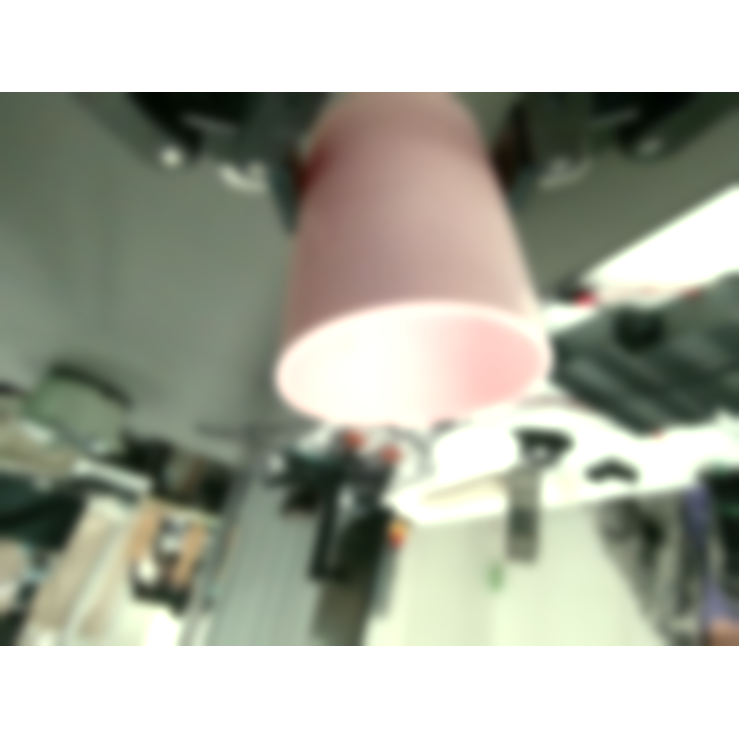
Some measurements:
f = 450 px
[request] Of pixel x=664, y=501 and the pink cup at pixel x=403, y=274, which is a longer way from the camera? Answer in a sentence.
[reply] I think pixel x=664, y=501.
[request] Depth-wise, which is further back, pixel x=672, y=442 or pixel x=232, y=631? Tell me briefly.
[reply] Pixel x=232, y=631, I'd say.
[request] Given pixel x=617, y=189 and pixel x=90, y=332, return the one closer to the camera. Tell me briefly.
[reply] Pixel x=617, y=189.
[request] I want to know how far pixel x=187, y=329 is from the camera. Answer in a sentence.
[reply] That's 84.1 cm.
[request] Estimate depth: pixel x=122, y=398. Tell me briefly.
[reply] Somewhere near 125.5 cm.
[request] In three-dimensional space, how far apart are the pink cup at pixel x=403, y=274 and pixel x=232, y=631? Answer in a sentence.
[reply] I'd say 275.3 cm.
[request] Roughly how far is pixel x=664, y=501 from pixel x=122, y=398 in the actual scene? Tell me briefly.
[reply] Around 160.8 cm, point to point.
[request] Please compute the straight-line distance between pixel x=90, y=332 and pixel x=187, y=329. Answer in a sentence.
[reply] I get 26.3 cm.
